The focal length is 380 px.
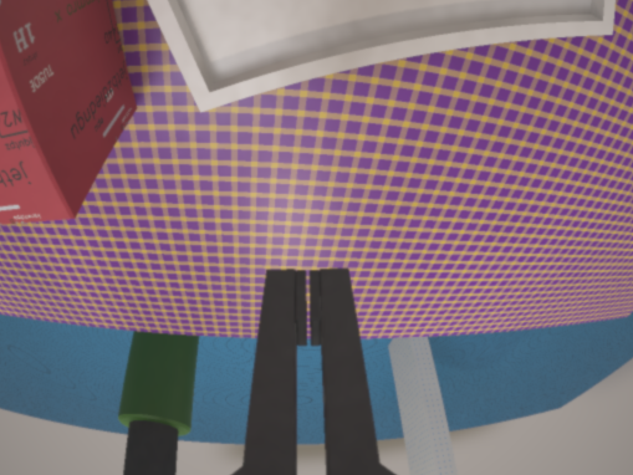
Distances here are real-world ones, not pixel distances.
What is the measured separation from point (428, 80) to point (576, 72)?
0.230 feet

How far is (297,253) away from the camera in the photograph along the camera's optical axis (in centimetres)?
20.0

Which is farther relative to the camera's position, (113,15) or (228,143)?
(228,143)

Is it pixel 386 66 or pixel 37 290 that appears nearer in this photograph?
pixel 386 66

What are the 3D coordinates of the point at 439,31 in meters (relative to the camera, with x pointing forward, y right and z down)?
(0.110, 0.041, -0.069)

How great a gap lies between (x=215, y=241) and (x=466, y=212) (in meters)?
0.129

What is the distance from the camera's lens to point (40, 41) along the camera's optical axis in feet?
0.215

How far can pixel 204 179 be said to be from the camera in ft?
0.525

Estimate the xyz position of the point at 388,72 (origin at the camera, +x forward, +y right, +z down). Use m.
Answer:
(0.130, 0.026, -0.060)

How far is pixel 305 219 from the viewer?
7.17 inches

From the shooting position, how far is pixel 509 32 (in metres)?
0.106

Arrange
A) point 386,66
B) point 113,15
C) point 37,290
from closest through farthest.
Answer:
1. point 113,15
2. point 386,66
3. point 37,290

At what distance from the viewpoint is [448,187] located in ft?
0.565

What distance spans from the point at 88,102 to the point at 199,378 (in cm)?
258.2

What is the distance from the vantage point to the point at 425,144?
0.154 metres

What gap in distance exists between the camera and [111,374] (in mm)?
2337

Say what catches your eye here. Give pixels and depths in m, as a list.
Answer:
- box (18, 85): 0.060 m

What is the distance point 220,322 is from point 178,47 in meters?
0.185
